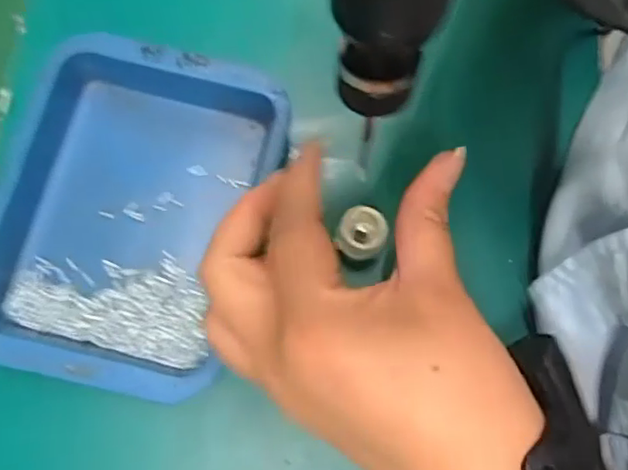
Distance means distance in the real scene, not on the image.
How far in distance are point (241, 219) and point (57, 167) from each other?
0.124 m

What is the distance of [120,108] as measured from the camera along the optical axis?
31.0cm

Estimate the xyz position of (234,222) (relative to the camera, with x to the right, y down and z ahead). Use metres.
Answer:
(-0.029, -0.005, 0.226)

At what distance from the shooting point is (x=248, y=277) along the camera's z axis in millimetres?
214

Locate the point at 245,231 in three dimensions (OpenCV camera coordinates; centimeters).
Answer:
(-2.5, -0.1, 22.4)

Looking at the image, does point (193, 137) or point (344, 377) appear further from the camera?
point (193, 137)

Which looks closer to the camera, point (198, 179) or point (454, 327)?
point (454, 327)

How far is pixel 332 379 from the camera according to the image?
188 millimetres

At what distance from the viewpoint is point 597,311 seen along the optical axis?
254 millimetres

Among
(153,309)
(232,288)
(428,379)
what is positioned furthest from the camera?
(153,309)

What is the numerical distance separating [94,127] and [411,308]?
19.1 cm

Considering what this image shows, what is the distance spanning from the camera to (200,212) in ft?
0.994

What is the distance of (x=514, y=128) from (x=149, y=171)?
0.624 ft

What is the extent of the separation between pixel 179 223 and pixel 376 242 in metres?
0.099

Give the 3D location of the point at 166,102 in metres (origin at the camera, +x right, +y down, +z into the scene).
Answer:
(-0.075, -0.067, 0.314)

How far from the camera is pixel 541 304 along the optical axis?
10.76 inches

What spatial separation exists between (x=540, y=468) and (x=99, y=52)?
10.24 inches

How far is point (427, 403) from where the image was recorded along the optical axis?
185 millimetres

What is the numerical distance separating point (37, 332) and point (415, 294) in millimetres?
181

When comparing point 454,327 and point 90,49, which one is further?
point 90,49

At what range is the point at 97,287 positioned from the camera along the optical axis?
0.292m

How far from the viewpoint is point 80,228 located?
0.298 meters

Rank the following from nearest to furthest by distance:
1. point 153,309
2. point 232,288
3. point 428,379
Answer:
point 428,379, point 232,288, point 153,309
